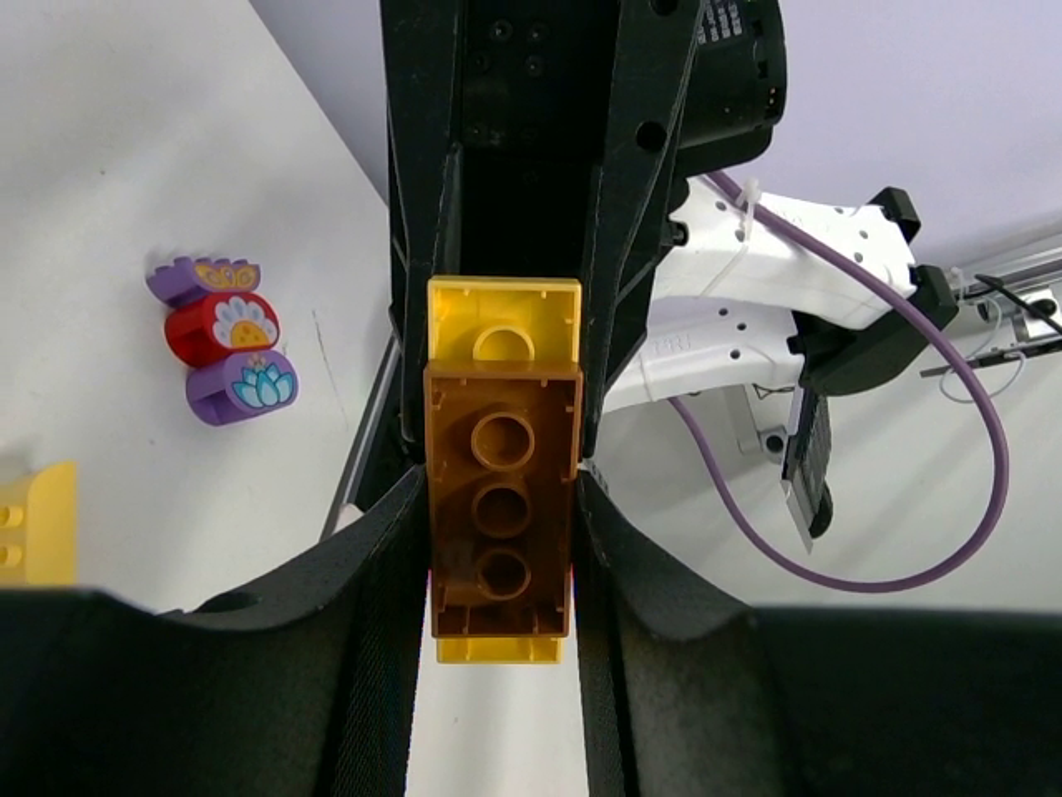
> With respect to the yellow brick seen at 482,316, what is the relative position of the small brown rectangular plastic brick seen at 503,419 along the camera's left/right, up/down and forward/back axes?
Right 0 centimetres / down 2 centimetres / back 0 centimetres.
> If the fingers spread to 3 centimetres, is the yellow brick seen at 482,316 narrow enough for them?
Yep.
